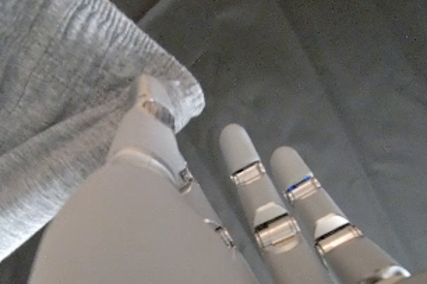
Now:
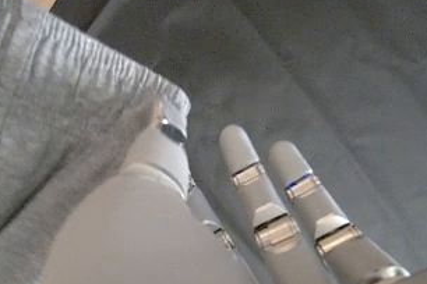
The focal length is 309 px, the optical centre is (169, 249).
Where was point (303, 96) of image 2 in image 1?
[332, 112]
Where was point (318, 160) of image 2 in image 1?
[335, 177]
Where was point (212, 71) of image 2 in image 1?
[250, 71]
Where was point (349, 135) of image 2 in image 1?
[370, 159]
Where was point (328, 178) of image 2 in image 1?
[341, 195]
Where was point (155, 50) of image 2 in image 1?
[202, 42]
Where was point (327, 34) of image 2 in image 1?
[366, 58]
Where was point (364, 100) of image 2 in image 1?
[392, 129]
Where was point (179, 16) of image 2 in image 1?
[230, 15]
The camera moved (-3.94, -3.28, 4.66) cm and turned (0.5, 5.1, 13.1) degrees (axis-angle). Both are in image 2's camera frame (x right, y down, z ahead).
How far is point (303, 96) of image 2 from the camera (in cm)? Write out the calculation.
In image 1: (332, 112)
Lens distortion: small, but non-square pixels can throw off triangulation
Depth by eye ≈ 46.5 cm
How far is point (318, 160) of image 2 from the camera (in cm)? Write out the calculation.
In image 1: (335, 177)
Lens distortion: small, but non-square pixels can throw off triangulation
Depth by eye ≈ 49.1 cm
